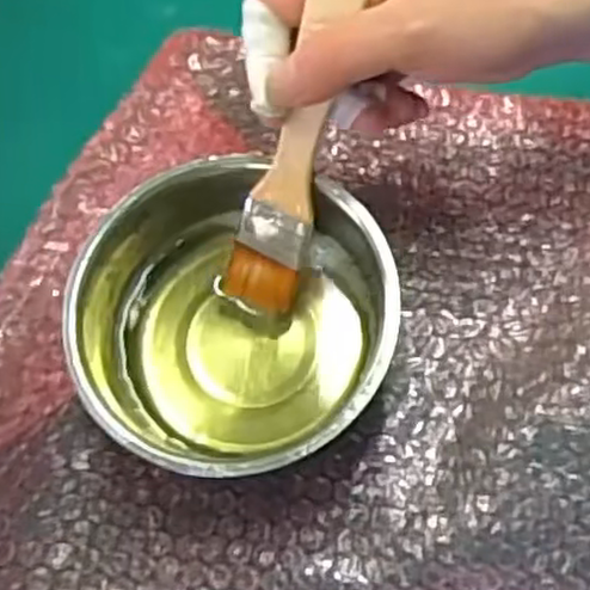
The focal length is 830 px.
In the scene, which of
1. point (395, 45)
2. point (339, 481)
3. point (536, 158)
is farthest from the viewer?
point (536, 158)

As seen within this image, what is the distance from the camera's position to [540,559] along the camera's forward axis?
0.334 meters

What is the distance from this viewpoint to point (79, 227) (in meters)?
0.388

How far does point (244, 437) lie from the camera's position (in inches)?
14.23

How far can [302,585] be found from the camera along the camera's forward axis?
34.4cm

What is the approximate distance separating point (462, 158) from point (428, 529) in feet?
0.583

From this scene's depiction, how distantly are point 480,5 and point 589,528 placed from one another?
0.213m

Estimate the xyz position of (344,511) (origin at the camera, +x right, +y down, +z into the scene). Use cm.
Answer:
(2.2, 9.1, 35.4)

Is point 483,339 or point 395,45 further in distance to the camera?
point 483,339

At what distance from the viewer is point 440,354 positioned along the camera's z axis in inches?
14.79

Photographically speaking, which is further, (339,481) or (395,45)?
(339,481)

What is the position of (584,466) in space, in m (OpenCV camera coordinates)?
(0.122, 0.072, 0.337)

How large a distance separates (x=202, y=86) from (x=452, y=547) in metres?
0.236

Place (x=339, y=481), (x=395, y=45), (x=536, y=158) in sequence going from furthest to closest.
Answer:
1. (x=536, y=158)
2. (x=339, y=481)
3. (x=395, y=45)

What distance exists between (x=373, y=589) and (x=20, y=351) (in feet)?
0.576

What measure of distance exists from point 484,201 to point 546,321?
6.8 centimetres

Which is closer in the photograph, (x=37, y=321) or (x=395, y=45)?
(x=395, y=45)

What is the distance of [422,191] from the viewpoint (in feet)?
1.303

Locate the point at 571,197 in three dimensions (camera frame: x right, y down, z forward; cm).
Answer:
(13.6, -4.8, 39.0)

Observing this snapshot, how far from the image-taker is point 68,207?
1.275ft

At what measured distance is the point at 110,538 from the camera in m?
0.366

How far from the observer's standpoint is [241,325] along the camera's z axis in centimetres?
37.7

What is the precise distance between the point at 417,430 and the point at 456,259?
8.4cm
